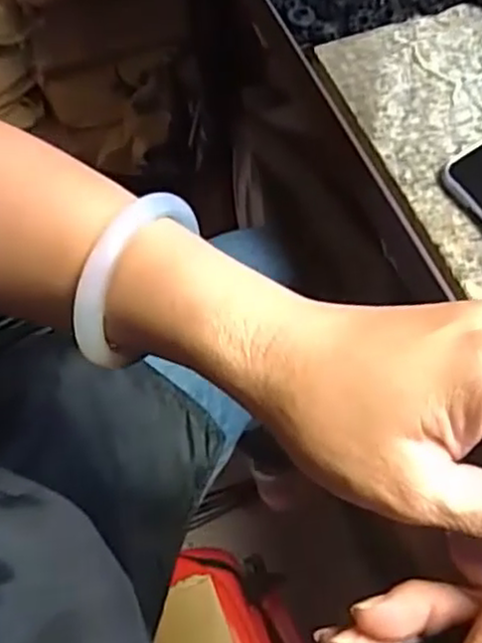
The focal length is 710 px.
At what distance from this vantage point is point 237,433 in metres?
0.532

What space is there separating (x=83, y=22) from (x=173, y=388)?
840 mm

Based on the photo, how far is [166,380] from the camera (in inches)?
18.85

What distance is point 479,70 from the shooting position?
421 millimetres

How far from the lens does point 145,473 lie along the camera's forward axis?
0.469 meters

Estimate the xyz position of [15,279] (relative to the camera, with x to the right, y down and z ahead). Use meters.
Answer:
(-0.083, -0.016, 0.270)

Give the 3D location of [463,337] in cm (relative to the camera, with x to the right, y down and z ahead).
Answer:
(6.3, 0.4, 19.4)

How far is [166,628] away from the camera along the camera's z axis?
1.846ft

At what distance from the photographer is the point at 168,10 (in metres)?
1.090

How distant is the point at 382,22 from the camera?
45.0 centimetres

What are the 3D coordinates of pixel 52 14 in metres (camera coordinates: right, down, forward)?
(-0.292, -0.481, 1.096)

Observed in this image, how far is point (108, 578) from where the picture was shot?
0.354 meters

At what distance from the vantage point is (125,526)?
47.4cm

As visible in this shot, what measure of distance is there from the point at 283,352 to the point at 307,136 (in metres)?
0.627
